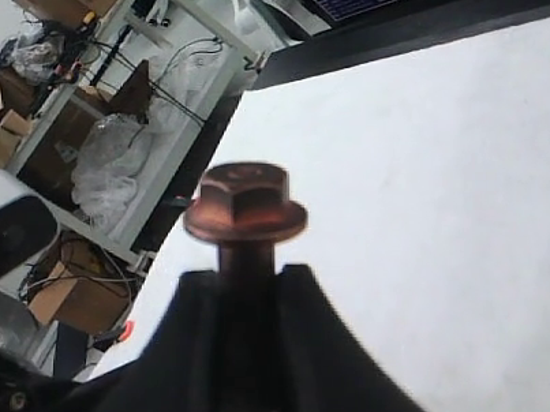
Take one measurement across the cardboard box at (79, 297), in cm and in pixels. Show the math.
Physical size ≈ 23.6 cm
Edges: (69, 325), (98, 253)
Size in pixels = √((98 - 69)² + (325 - 253)²) = 78 px
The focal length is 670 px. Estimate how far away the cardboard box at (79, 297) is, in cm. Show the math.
Depth = focal length × physical size / size in pixels = 670 × 23.6 / 78 = 202.7 cm
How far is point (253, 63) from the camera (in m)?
2.38
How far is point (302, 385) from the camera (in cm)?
8.3
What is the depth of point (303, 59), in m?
0.76
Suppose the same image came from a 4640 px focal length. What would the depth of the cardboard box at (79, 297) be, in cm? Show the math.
Depth = focal length × physical size / size in pixels = 4640 × 23.6 / 78 = 1403.9 cm
